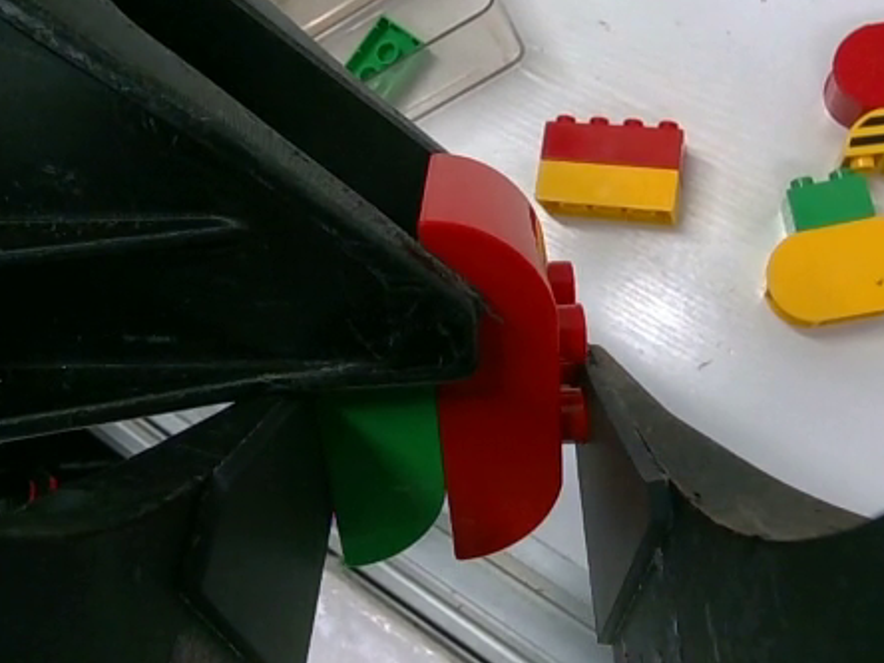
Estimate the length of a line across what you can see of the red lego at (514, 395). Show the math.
Real span ≈ 6.3 cm
Edges: (490, 168), (529, 533)
Span in pixels = √((529 - 490)² + (533 - 168)²) = 367 px
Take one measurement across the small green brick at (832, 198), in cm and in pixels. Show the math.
Real span ≈ 3.2 cm
Edges: (788, 207), (868, 191)
Span in pixels = √((868 - 788)² + (207 - 191)²) = 82 px
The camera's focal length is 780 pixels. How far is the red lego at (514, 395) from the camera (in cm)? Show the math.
Depth = focal length × real span / span in pixels = 780 × 6.3 / 367 = 13.4 cm
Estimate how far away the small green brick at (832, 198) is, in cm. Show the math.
Depth = focal length × real span / span in pixels = 780 × 3.2 / 82 = 30.4 cm
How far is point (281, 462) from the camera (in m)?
0.102
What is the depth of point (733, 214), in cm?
36.4
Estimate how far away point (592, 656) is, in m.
0.358
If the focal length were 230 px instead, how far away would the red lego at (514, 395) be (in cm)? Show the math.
Depth = focal length × real span / span in pixels = 230 × 6.3 / 367 = 3.9 cm
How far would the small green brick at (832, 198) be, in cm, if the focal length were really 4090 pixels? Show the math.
Depth = focal length × real span / span in pixels = 4090 × 3.2 / 82 = 159.6 cm
